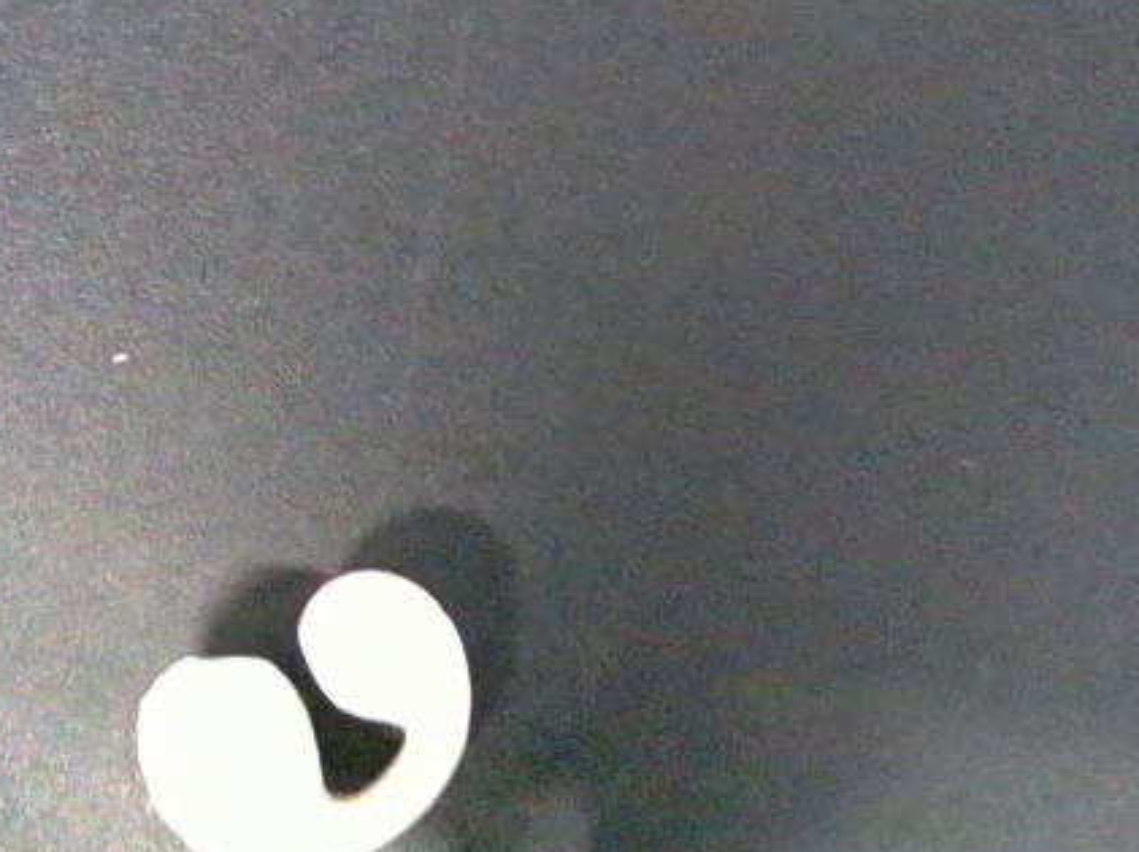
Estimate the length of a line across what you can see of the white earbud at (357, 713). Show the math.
Actual size ≈ 3.1 cm
Opposite edges: (164, 815), (463, 657)
Apparent size = √((463 - 164)² + (815 - 657)²) = 338 px
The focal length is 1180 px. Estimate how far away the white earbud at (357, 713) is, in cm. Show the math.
Distance from the camera = focal length × actual size / apparent size = 1180 × 3.1 / 338 = 10.8 cm
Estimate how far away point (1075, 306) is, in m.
0.105
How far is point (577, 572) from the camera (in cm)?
10.8
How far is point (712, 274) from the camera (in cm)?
10.5
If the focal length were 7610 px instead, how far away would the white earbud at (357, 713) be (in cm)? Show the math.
Distance from the camera = focal length × actual size / apparent size = 7610 × 3.1 / 338 = 69.8 cm
